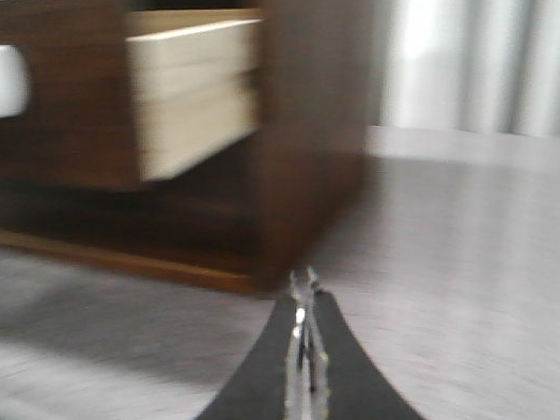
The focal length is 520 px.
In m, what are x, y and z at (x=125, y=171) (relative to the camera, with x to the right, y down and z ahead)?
(-0.064, -0.016, 0.222)

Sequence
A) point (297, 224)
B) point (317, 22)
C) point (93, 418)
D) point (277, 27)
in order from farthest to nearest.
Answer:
point (297, 224) > point (317, 22) > point (277, 27) > point (93, 418)

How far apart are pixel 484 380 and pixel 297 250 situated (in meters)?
0.155

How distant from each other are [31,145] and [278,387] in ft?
0.657

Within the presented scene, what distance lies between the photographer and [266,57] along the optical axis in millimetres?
290

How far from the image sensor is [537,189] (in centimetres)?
51.0

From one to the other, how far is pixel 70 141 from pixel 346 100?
24.6 centimetres

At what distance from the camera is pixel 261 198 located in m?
0.316

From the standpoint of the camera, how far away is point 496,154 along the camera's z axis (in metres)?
0.626

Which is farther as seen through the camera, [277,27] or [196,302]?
[196,302]

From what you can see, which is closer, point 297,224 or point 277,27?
point 277,27

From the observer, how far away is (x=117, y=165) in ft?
0.731

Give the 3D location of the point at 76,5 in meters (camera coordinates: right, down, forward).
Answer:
(-0.077, -0.078, 0.202)

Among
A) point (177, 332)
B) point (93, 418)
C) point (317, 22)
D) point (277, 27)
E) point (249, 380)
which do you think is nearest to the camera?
point (249, 380)

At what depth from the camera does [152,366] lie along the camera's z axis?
0.957 feet

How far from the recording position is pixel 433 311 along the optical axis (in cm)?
32.1

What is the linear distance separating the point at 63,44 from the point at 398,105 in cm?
60.1

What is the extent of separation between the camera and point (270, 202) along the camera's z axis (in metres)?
0.324

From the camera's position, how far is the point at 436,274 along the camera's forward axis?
36.4 centimetres

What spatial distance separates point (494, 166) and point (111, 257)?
425 mm

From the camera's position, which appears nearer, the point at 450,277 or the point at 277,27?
the point at 277,27

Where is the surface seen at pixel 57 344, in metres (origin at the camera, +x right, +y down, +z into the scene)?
(-0.128, 0.078, 0.316)

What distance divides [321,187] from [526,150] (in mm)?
370
